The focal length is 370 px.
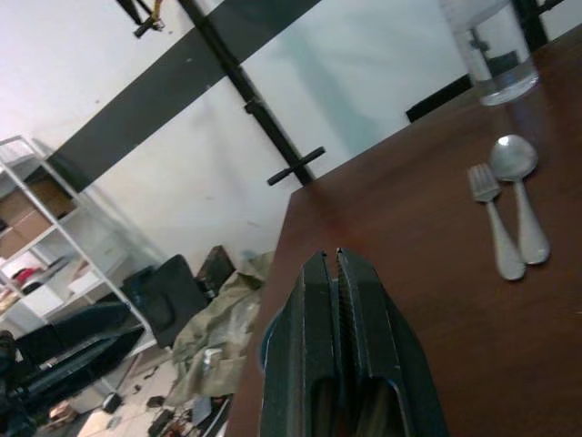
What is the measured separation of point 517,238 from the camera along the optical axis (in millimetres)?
286

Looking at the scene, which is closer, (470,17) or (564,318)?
(564,318)

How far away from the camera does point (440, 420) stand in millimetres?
62

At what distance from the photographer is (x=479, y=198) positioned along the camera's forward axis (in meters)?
0.348

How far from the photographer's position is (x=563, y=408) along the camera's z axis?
17.9 cm

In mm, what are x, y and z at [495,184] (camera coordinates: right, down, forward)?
(194, -28, 352)

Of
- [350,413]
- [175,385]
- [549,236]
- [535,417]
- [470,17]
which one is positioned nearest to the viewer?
[350,413]

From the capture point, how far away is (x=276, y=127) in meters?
1.283

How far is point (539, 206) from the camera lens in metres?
0.297

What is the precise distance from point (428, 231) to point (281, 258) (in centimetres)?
24.2

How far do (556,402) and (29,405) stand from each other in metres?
0.275

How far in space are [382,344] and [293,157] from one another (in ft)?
4.262

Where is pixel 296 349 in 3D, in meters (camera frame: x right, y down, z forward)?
(0.001, 0.026, 0.070)

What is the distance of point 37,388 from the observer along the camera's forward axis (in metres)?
0.206

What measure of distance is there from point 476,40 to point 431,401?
1.761 feet

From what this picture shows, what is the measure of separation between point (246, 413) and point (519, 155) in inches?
13.25

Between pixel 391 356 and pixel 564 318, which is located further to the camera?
pixel 564 318

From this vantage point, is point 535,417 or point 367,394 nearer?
point 367,394

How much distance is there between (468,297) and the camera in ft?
0.880

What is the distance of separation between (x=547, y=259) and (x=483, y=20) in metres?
0.352

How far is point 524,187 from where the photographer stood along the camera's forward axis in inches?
13.00

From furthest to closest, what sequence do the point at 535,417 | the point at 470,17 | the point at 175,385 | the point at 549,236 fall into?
the point at 175,385 > the point at 470,17 > the point at 549,236 > the point at 535,417

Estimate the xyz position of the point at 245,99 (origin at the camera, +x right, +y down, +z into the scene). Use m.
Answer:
(-0.156, -0.386, 1.260)
